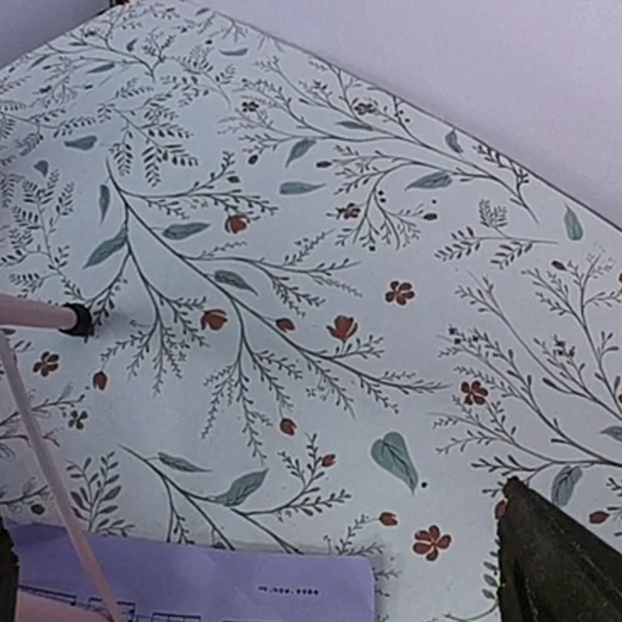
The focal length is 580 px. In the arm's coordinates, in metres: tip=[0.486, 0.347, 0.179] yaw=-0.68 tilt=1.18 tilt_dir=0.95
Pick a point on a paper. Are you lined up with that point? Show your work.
Paper: pixel (197, 599)
Where the gripper would land if lowered straight down: (313, 615)
Error right in the picture ~ -0.052 m
Error up in the picture ~ 0.011 m
Picture right, in the arm's axes = (cos(yaw), sin(yaw)) = (cos(-0.68), sin(-0.68)) = (0.778, -0.629)
Picture up, in the arm's axes = (-sin(yaw), cos(yaw)) = (0.629, 0.778)
Move = error right * picture right + error up * picture up = -0.052 * (0.778, -0.629) + 0.011 * (0.629, 0.778) = (-0.034, 0.041) m
Target = tip + move = (0.486, 0.347) + (-0.034, 0.041) = (0.452, 0.388) m
Distance to move = sqrt((-0.034)**2 + 0.041**2) = 0.053 m
Lined up (within 0.02 m)? 0.053 >= 0.02, so no
